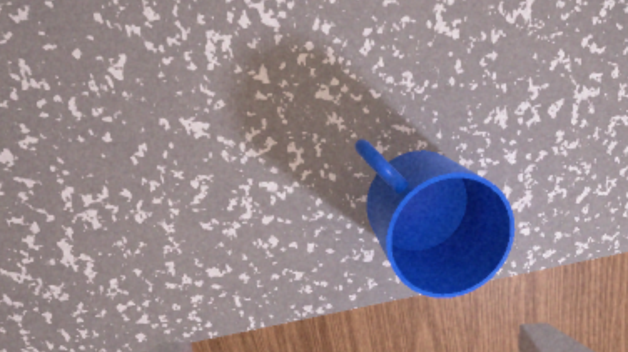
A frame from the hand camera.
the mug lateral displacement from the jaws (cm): 6.2 to the right
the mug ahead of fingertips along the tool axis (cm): 25.3
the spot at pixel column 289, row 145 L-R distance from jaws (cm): 5.3 to the left
